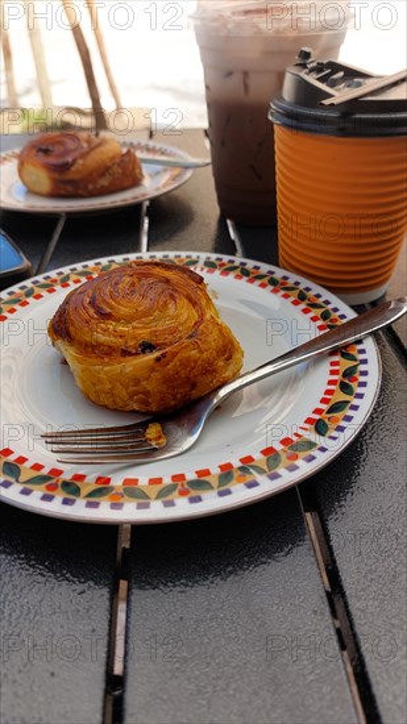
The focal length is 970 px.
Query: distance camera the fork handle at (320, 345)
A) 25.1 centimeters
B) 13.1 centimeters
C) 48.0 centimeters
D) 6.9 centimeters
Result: C)
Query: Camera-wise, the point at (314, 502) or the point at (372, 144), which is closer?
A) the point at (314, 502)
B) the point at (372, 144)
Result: A)
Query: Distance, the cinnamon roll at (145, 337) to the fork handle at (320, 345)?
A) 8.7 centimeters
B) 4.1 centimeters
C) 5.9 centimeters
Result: A)
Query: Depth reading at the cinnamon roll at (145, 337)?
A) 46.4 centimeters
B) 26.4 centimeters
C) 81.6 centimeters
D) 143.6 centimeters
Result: A)
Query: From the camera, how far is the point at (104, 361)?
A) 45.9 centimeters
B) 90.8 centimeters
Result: A)
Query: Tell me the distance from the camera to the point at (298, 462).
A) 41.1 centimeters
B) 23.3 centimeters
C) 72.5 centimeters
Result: A)
